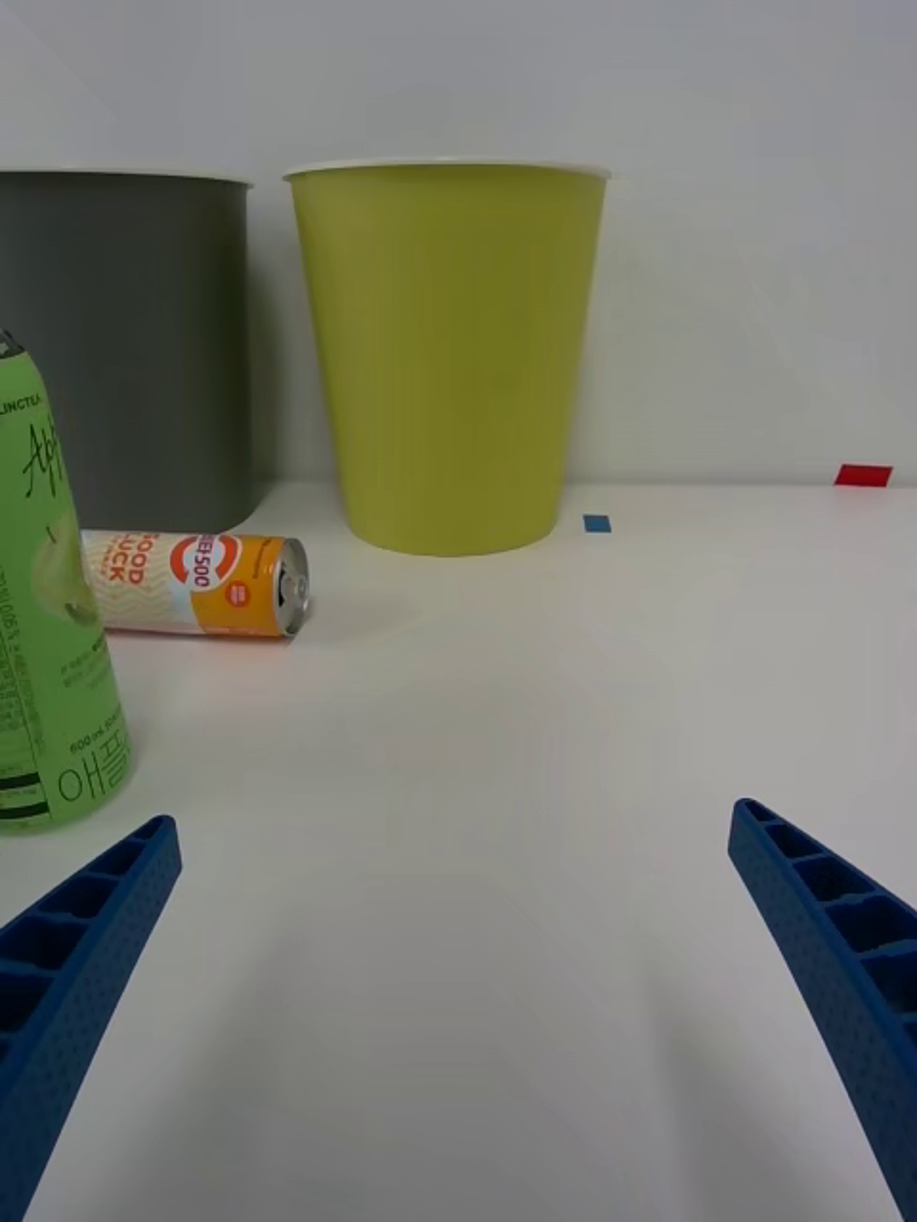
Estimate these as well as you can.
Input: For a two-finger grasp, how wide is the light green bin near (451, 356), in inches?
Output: about 6.7 in
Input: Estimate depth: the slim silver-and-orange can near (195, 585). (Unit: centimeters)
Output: about 37.4 cm
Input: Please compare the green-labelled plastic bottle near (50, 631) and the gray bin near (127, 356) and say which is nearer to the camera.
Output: the green-labelled plastic bottle
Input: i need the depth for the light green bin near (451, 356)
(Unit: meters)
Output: about 0.440 m
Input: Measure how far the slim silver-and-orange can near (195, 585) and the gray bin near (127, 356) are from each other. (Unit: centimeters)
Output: about 18.1 cm
